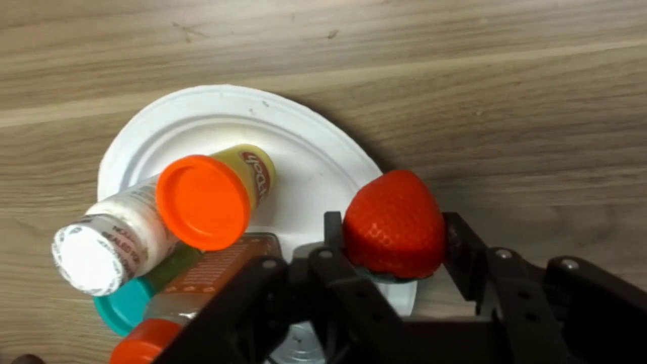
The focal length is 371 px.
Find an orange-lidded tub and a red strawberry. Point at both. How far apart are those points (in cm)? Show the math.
Orange-lidded tub: pixel (204, 201), depth: about 19.1 cm
Red strawberry: pixel (397, 218), depth: about 14.7 cm
Offset in the image plane: about 9.0 cm
Depth offset = 19.1 - 14.7 = 4.4 cm
Distance = sqrt(offset in the image plane^2 + depth offset^2) = sqrt(9.0^2 + 4.4^2) = 10.0 cm
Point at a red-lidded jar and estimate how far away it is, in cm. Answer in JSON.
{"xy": [217, 268], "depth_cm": 20.6}
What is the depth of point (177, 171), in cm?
18.6
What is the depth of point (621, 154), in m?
0.18
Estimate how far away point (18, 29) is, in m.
0.25
